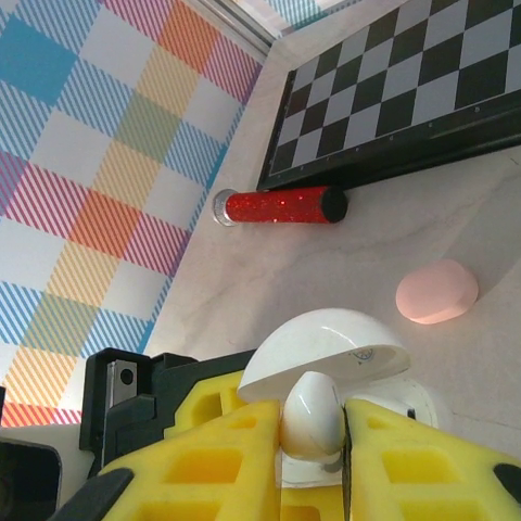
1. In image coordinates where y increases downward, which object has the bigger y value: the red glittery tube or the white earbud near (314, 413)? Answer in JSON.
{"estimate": "the white earbud"}
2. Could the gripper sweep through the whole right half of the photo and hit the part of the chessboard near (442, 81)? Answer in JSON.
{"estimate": "yes"}
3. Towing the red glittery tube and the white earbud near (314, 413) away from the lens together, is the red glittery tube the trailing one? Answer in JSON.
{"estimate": "no"}
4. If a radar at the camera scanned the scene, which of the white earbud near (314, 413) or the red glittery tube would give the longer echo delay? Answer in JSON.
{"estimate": "the red glittery tube"}
